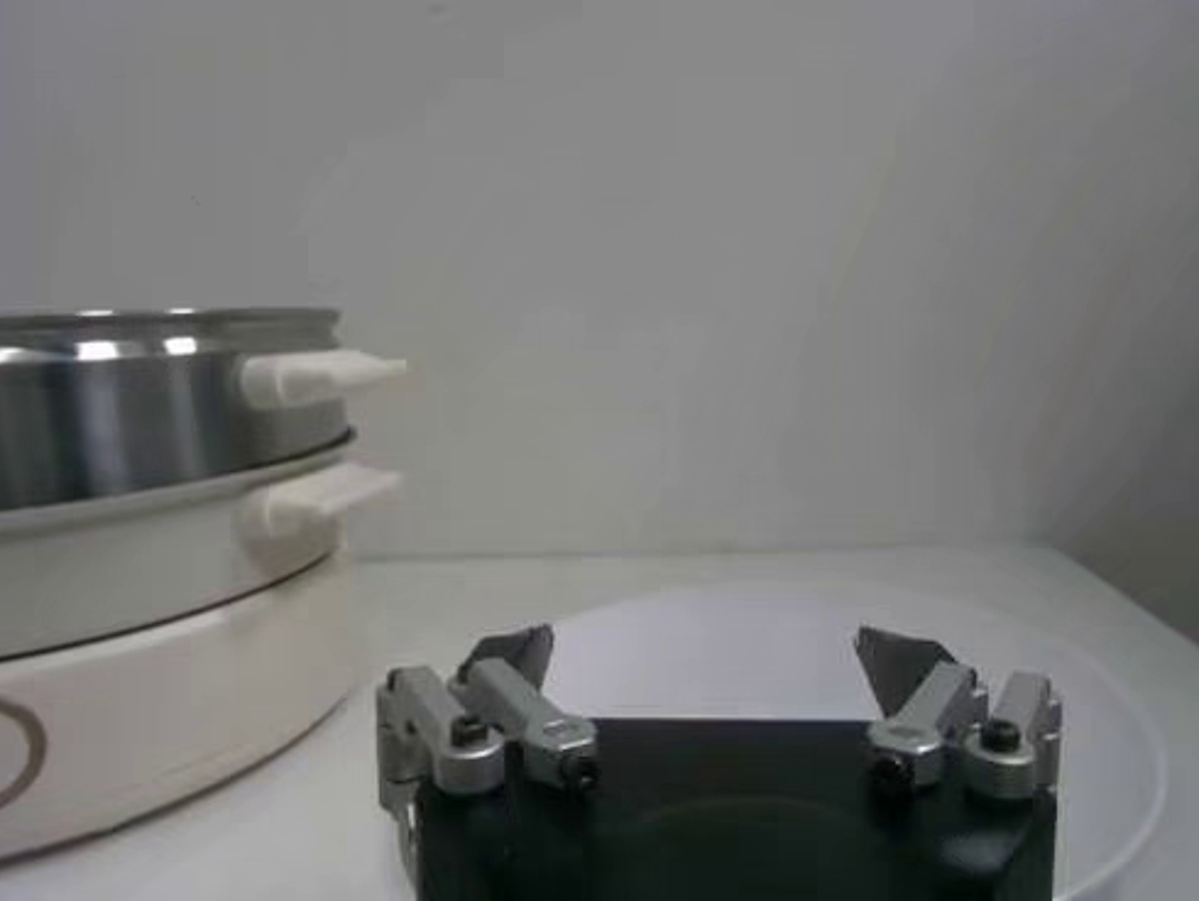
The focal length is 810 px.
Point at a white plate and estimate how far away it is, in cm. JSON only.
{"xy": [686, 642], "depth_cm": 48.5}
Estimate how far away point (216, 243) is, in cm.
69.1
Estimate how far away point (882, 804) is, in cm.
14.0
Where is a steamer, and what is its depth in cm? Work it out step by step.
Location: (99, 588)
Edges: (140, 314), (140, 816)
Size in pixels = 816 - 314 = 502 px
Physical size ~ 20.7 cm
Depth = focal length * physical size / size in pixels = 810 * 20.7 / 502 = 33.4 cm
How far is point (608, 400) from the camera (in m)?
0.683
